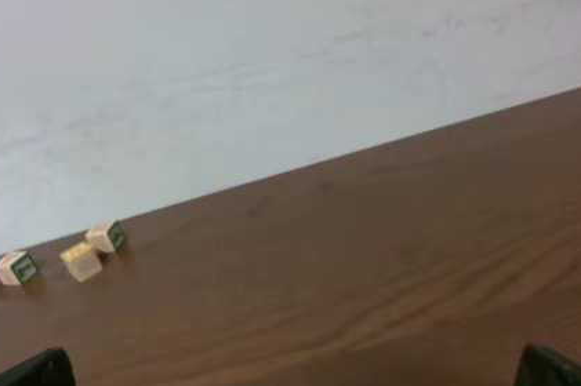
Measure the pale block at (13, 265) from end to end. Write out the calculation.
Physical size ~ 4.0 cm
Edges: (6, 254), (24, 281)
Size in the image = sqrt((24 - 6)**2 + (281 - 254)**2) = 32 px
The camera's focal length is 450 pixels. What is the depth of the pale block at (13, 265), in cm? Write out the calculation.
Distance = focal length * physical size / size in the image = 450 * 4.0 / 32 = 56.2 cm
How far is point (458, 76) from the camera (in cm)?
60.8
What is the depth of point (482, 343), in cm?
30.2
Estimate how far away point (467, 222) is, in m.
0.426
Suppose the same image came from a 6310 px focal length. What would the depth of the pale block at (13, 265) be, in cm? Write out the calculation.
Distance = focal length * physical size / size in the image = 6310 * 4.0 / 32 = 788.8 cm
